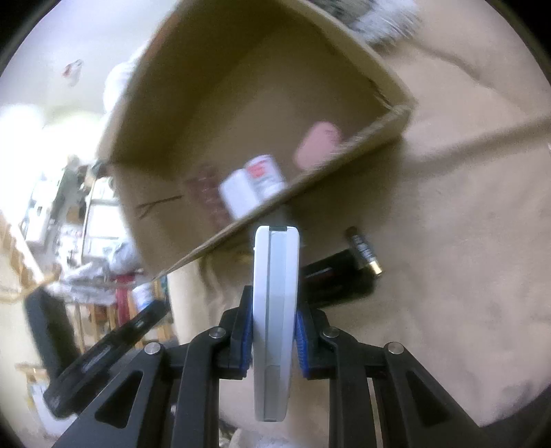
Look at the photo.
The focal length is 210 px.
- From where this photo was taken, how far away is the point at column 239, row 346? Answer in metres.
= 0.073
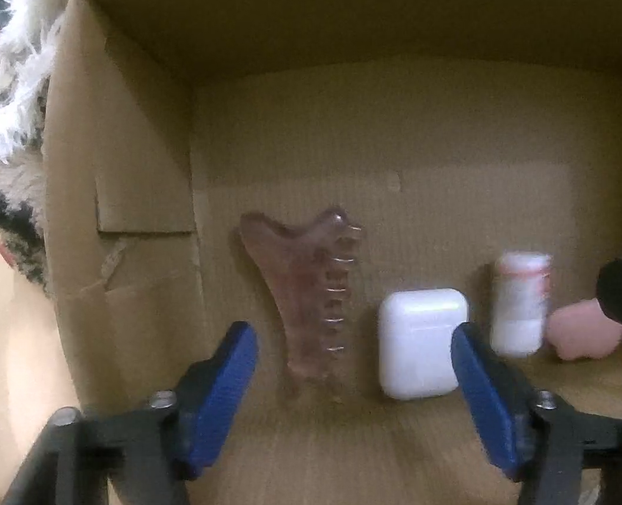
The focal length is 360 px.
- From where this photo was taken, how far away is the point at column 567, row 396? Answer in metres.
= 0.133
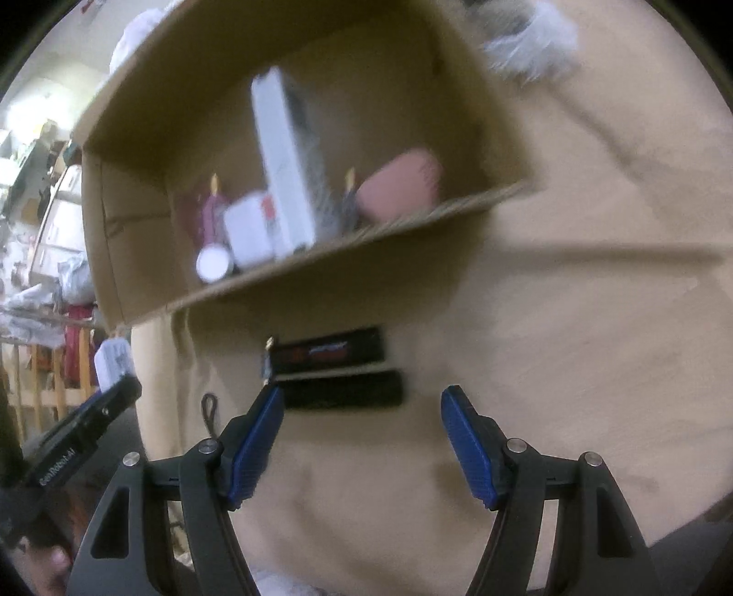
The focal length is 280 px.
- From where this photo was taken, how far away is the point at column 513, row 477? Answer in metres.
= 0.061
